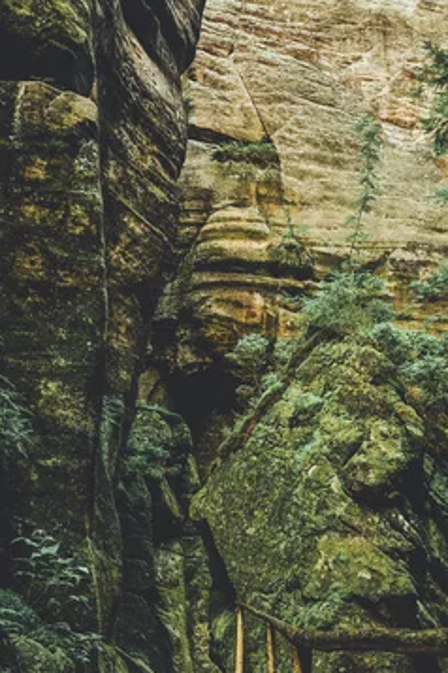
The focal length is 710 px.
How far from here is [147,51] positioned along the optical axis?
13.8 metres

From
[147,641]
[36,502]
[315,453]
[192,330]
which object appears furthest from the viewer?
[192,330]

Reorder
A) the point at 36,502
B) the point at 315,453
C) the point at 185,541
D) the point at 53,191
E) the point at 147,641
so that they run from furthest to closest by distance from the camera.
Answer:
the point at 185,541
the point at 147,641
the point at 315,453
the point at 53,191
the point at 36,502

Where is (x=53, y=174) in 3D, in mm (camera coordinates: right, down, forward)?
(-2045, -1928, 8755)

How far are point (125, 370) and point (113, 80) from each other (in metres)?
4.72

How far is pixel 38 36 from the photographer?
9064mm

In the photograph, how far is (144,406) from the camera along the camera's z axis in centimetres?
1826

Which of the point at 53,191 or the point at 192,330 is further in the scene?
the point at 192,330

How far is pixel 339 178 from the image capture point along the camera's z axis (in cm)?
2552

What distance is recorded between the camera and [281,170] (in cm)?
2489

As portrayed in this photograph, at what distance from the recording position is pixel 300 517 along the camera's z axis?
11.6 meters

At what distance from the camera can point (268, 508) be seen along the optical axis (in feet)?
40.8

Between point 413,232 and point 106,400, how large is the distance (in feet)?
54.8

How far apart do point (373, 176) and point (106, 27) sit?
13.7 m

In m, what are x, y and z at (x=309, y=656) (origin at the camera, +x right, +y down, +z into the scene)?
(0.57, 2.13, 4.60)

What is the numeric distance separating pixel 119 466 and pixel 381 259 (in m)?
14.4

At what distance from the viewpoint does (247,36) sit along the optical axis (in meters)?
28.8

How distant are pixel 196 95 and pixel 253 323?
9.35 m

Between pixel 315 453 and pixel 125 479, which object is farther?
pixel 125 479

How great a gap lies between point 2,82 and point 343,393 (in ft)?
24.8

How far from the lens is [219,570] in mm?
13155

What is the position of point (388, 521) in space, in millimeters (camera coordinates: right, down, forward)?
(2648, 2969, 11263)

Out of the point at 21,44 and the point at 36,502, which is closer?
the point at 36,502
